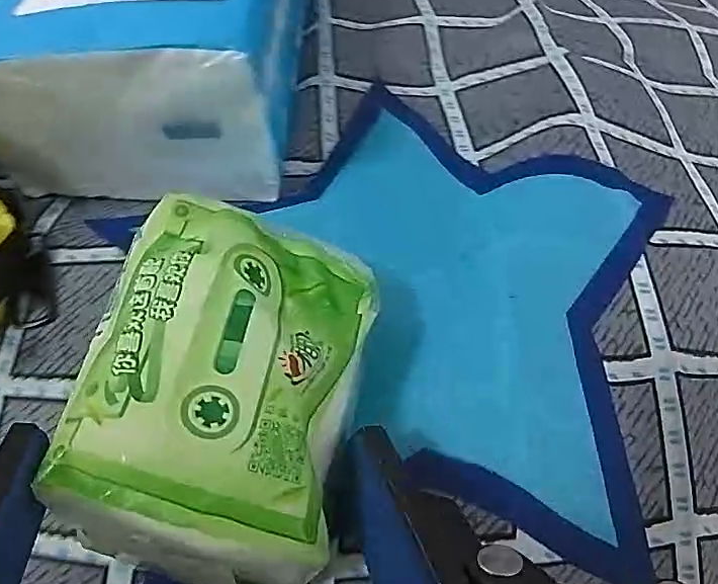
For this image, determine the depth of pixel [283, 234]. Report lengths in mm. No need to be exact. Approx. 134 millimetres
By how much does the camera's distance to pixel [28, 298] exceed its distance to pixel [198, 221]? Report lengths in mm. No need to be exact. Approx. 25 millimetres
Depth estimate for pixel [485, 509], please. Report lengths in mm. No need to be exact. Approx. 124 millimetres
